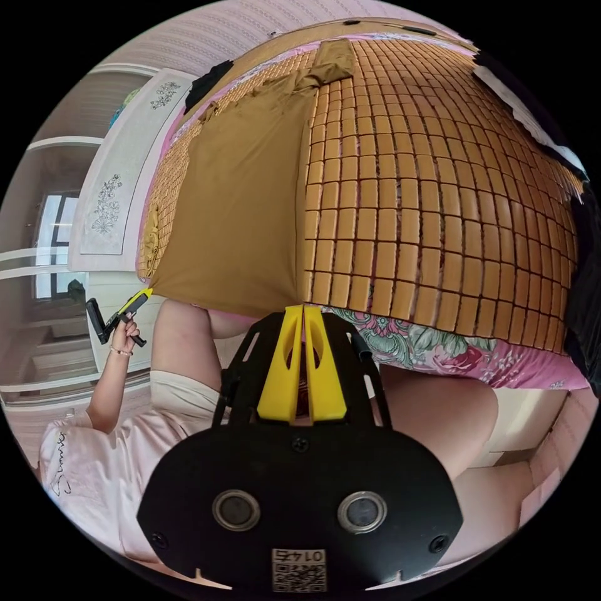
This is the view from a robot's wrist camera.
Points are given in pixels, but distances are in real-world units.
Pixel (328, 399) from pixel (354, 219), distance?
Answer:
19.0 cm
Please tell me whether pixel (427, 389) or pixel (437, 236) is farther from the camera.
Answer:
pixel (427, 389)
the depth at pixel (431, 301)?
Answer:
14.9 cm
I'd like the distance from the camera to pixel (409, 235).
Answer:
15.4 cm
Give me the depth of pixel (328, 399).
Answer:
6.2 cm
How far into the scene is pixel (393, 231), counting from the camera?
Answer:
16.2 cm
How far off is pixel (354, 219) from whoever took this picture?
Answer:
18.3 cm
